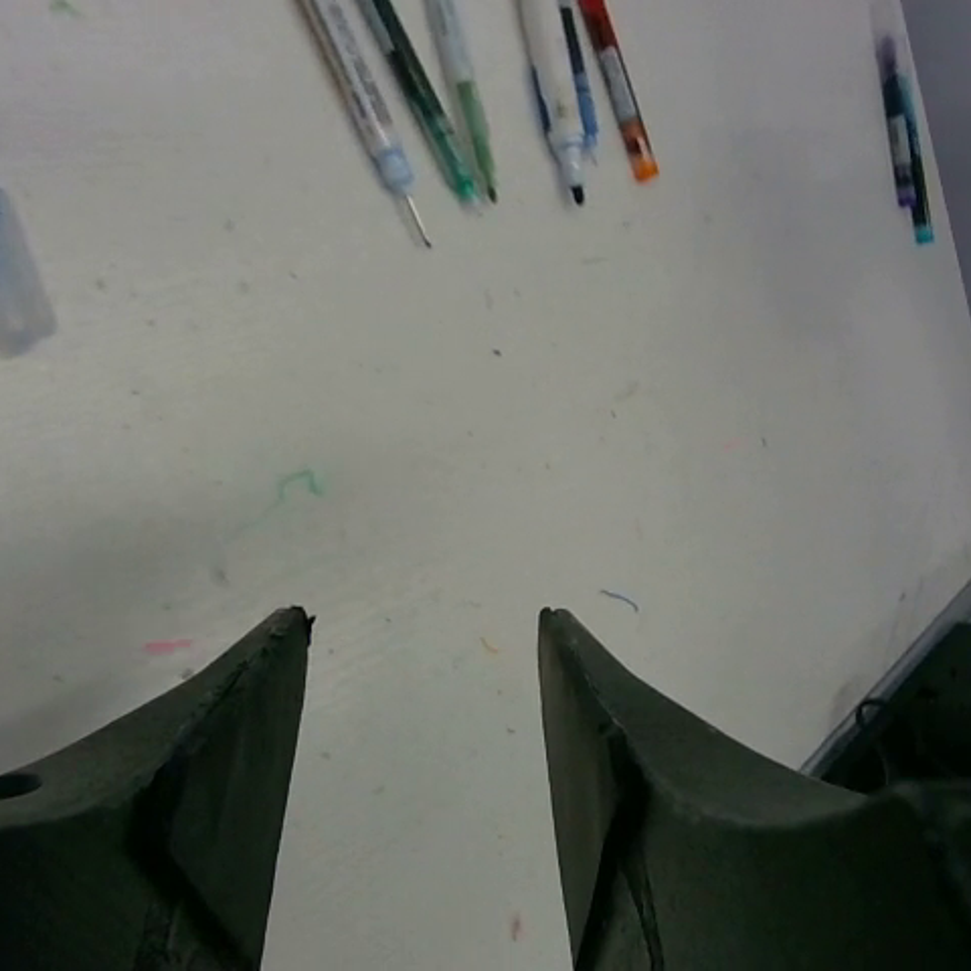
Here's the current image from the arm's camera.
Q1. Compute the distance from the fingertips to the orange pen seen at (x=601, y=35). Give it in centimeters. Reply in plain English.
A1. roughly 30.4 centimetres

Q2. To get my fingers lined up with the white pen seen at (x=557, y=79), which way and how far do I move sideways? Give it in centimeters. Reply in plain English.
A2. Just about 4.2 centimetres right.

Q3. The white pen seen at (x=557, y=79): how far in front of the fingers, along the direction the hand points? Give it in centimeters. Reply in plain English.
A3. About 25.3 centimetres along the axis.

